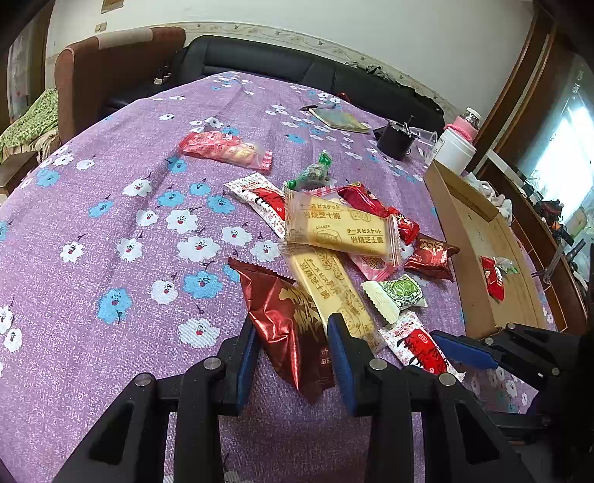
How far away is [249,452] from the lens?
0.076 metres

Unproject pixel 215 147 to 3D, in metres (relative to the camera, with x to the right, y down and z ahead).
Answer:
(-0.079, -0.093, 0.209)

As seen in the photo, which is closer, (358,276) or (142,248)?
(142,248)

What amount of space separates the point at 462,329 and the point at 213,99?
18.20 inches

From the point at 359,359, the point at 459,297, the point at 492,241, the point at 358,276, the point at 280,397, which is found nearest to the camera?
the point at 359,359

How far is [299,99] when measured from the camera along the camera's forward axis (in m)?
0.459

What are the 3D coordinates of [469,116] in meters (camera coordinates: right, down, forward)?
(0.428, -0.322, 0.408)

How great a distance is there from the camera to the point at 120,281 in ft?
0.361

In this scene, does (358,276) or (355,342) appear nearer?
(355,342)

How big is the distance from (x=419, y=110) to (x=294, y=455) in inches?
67.19

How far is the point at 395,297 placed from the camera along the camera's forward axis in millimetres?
149

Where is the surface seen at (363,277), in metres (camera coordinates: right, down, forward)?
(0.050, 0.027, 0.172)

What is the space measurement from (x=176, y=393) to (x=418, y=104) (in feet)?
5.649

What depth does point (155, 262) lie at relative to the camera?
12.7 cm

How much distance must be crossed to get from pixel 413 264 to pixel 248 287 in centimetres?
15.6

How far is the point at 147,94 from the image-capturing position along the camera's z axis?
865 mm

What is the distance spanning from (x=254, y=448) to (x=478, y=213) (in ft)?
1.671

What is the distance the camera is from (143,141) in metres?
0.202

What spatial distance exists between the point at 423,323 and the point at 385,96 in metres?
1.501

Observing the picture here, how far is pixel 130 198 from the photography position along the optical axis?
0.149 metres

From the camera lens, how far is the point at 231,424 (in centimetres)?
8.4

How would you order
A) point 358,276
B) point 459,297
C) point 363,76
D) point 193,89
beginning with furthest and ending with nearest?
point 363,76 > point 193,89 > point 459,297 > point 358,276

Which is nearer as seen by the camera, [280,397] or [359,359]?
[359,359]
